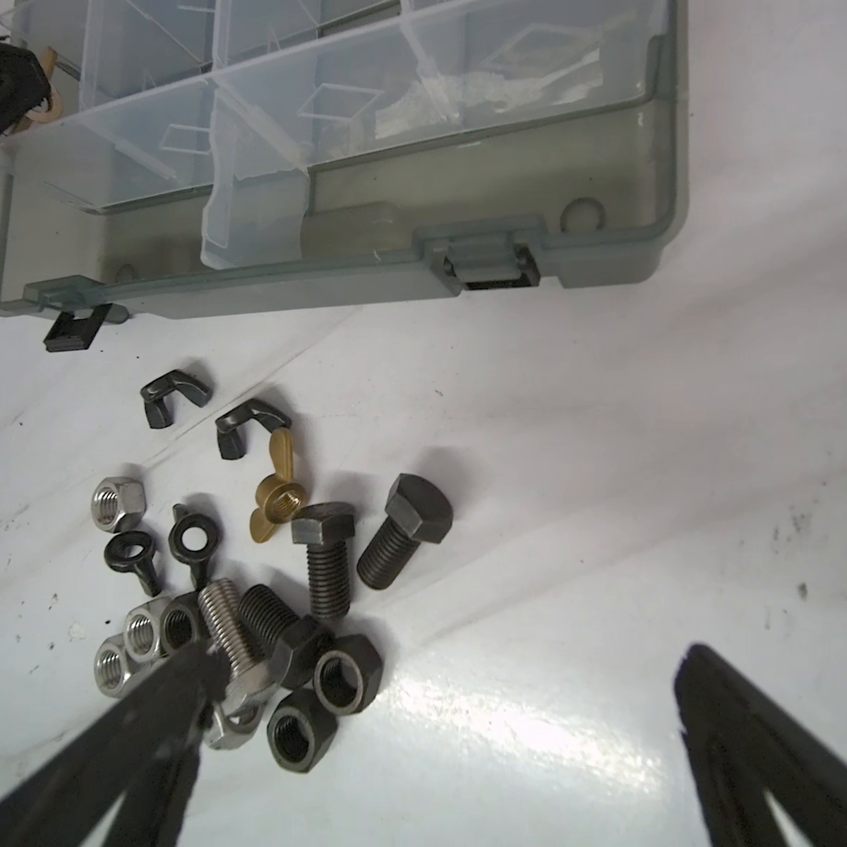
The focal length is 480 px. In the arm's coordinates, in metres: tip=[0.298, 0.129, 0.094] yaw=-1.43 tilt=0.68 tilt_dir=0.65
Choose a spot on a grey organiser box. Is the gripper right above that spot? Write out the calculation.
Grey organiser box: at (460, 207)
Spot straight below the gripper: (521, 577)
Gap right in the image ≈ -0.021 m
Gap up in the image ≈ 0.133 m
Image right, in the arm's axes = (cos(yaw), sin(yaw)) = (cos(-1.43), sin(-1.43)) = (0.140, -0.990)
Image up, in the arm's axes = (-sin(yaw), cos(yaw)) = (0.990, 0.140)
Move = gap right * image right + gap up * image up = -0.021 * (0.140, -0.990) + 0.133 * (0.990, 0.140) = (0.129, 0.039) m
Goal = tip + move = (0.298, 0.129) + (0.129, 0.039) = (0.427, 0.168) m
Distance to move = sqrt(0.129^2 + 0.039^2) = 0.135 m
Lined up (within 0.02 m)? 0.135 >= 0.02, so no
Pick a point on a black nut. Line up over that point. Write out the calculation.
Black nut: at (347, 677)
Spot straight below the gripper: (521, 577)
Gap right in the image ≈ -0.072 m
Gap up in the image ≈ -0.042 m
Image right, in the arm's axes = (cos(yaw), sin(yaw)) = (cos(-1.43), sin(-1.43)) = (0.140, -0.990)
Image up, in the arm's axes = (-sin(yaw), cos(yaw)) = (0.990, 0.140)
Move = gap right * image right + gap up * image up = -0.072 * (0.140, -0.990) + (-0.042) * (0.990, 0.140) = (-0.052, 0.065) m
Goal = tip + move = (0.298, 0.129) + (-0.052, 0.065) = (0.246, 0.194) m
Distance to move = sqrt((-0.052)^2 + 0.065^2) = 0.083 m
Lined up before moving (within 0.02 m)? 0.083 >= 0.02, so no
